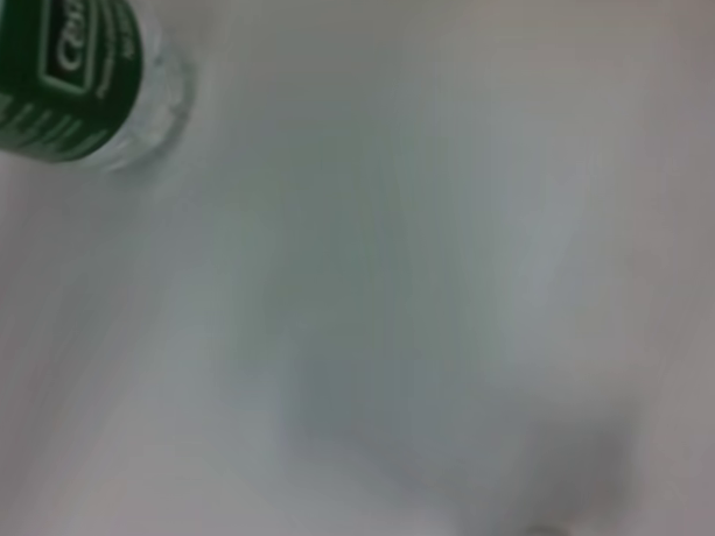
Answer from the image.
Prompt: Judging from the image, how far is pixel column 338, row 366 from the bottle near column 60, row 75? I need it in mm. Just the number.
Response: 113

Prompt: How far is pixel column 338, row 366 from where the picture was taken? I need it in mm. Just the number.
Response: 220

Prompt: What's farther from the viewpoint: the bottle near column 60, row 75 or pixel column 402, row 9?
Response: pixel column 402, row 9

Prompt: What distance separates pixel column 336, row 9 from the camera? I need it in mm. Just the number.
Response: 222

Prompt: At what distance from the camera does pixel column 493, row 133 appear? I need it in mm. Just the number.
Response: 206

